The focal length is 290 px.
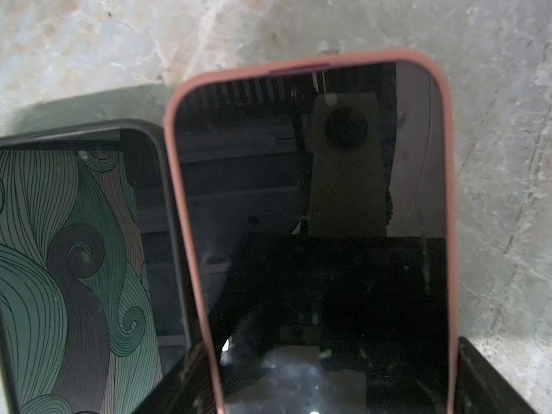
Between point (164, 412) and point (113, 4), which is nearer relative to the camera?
point (164, 412)

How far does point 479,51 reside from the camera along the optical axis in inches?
3.28

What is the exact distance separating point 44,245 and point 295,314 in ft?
0.30

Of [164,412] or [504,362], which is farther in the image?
[504,362]

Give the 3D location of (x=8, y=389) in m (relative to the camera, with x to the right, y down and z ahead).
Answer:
(-0.093, 0.060, 0.130)

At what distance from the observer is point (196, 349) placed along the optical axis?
0.298ft

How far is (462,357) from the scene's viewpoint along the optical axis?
0.07 m

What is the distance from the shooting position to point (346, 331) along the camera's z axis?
8.1 cm

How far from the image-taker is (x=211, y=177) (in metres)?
0.09

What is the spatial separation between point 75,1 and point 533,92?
0.534 ft

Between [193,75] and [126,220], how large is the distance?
51 mm

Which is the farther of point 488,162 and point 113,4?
point 113,4

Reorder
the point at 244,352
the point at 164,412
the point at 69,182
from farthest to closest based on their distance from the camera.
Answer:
1. the point at 69,182
2. the point at 244,352
3. the point at 164,412

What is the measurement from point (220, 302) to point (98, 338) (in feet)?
0.18

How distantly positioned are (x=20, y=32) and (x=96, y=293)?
9.4 centimetres

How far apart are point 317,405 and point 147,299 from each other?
6.4 cm

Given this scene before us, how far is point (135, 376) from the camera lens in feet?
0.38

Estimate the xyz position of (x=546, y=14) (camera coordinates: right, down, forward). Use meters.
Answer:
(0.087, -0.058, 0.077)

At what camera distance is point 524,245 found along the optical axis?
0.09 metres

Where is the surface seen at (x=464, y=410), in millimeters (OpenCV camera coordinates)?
(47, 48, 69)

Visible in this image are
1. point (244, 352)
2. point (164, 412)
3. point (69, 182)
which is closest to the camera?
point (164, 412)

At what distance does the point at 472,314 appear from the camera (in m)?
0.09

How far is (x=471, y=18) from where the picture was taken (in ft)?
0.27
